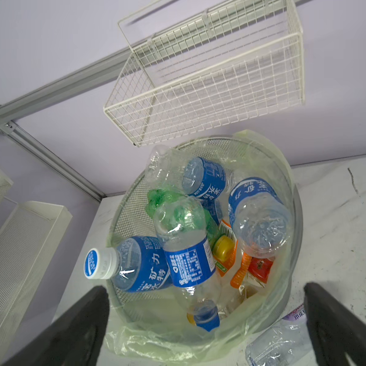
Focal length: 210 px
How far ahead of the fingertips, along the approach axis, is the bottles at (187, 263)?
10.4 centimetres
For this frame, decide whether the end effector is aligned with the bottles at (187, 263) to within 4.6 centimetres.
No
